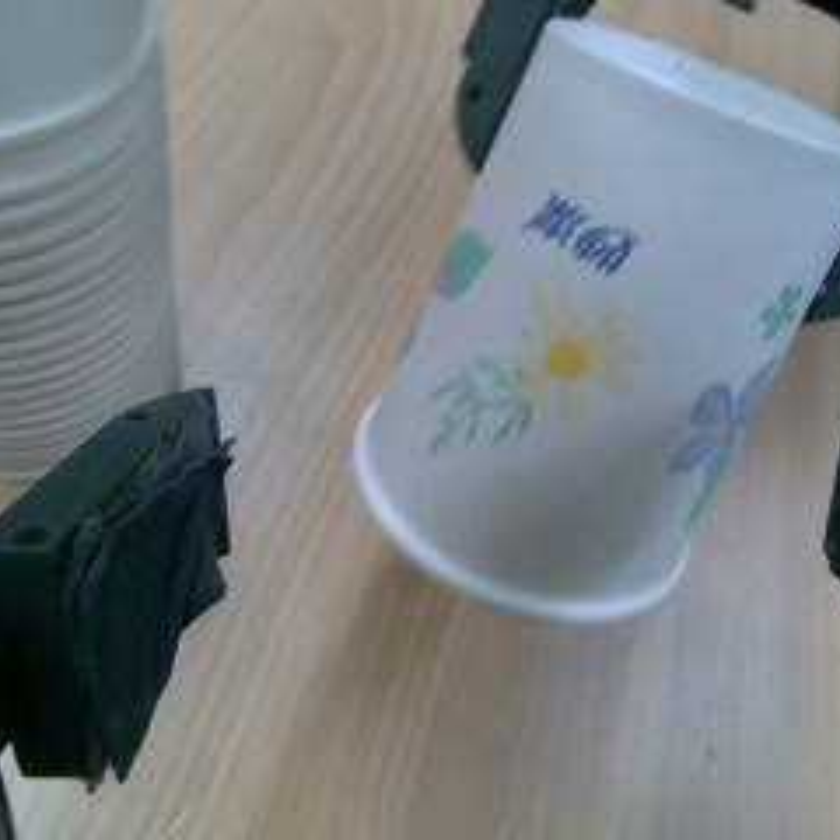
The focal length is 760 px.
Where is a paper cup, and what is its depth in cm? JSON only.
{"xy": [670, 194], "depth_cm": 9.5}
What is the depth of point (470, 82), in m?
0.126
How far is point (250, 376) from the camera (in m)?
0.216
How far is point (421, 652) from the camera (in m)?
0.190
